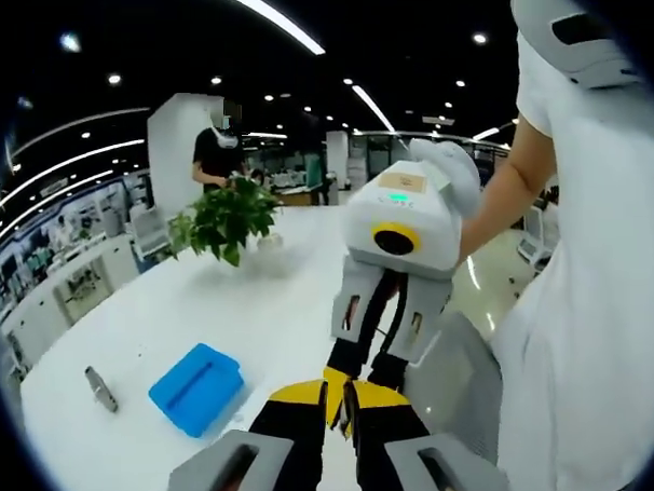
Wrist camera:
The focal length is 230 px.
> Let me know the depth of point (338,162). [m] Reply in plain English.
I'd say 5.94 m.
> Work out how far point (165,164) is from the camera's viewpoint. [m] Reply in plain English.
2.54 m.
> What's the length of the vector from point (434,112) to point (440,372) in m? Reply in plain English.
Looks like 5.56 m.
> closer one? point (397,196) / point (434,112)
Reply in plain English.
Point (397,196), I think.
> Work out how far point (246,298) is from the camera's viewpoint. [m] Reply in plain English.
About 0.62 m.
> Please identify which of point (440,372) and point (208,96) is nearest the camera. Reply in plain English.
Closer: point (440,372)
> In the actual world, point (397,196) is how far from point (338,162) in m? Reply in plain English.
Around 6.26 m, point to point.
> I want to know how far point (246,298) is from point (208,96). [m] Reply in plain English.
They're about 3.40 m apart.
